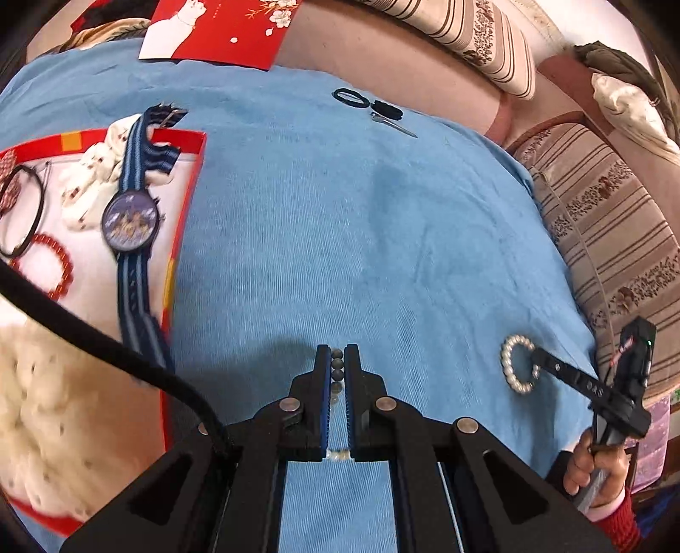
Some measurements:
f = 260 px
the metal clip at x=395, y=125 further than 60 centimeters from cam No.
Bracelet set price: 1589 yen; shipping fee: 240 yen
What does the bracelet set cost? 1589 yen
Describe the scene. A black gripper is held over a surface covered with a blue cloth, with a beaded loop between its jaws. On the left is a red-edged box holding a watch, a red beaded bracelet and other accessories, while patterned cushions sit at the back and right. At the right, a hand holds another black gripping tool near a loop of pale beads.
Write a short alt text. Two black grippers work with beaded loops on a blue cloth beside a box of accessories.
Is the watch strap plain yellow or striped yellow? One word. Neither
